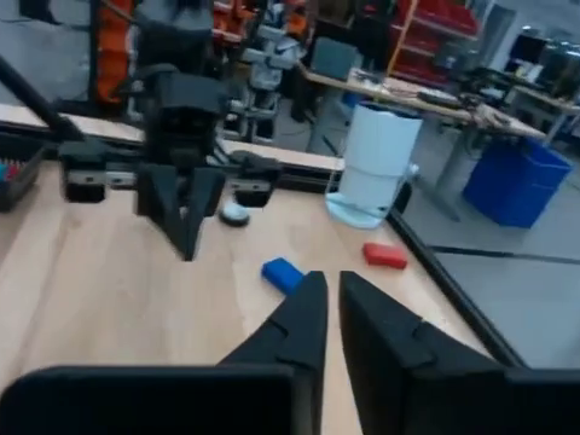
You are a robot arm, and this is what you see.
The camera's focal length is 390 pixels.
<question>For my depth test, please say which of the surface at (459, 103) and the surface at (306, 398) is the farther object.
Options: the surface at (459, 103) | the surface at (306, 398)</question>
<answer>the surface at (459, 103)</answer>
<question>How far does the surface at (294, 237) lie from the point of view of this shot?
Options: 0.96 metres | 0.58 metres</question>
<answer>0.58 metres</answer>
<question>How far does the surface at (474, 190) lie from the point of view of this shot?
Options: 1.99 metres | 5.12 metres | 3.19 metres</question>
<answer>3.19 metres</answer>
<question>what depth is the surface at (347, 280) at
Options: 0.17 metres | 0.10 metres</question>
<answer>0.10 metres</answer>
